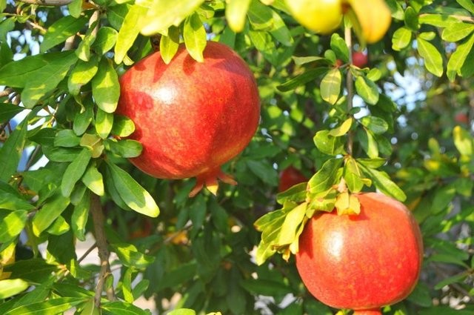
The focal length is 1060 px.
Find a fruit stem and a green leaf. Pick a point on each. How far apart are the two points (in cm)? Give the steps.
Fruit stem: pixel (349, 85), depth ≈ 77.0 cm
Green leaf: pixel (130, 30), depth ≈ 66.0 cm
Offset across the image ≈ 15.0 cm
Depth offset = 77.0 − 66.0 = 11.0 cm
Distance = √(offset across the image² + depth offset²) = √(15.0² + 11.0²) = 18.6 cm
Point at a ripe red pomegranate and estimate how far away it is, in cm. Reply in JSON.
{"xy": [190, 113], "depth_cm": 64.4}
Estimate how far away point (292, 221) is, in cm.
72.7
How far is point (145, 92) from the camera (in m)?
0.660
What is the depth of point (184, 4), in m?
0.497
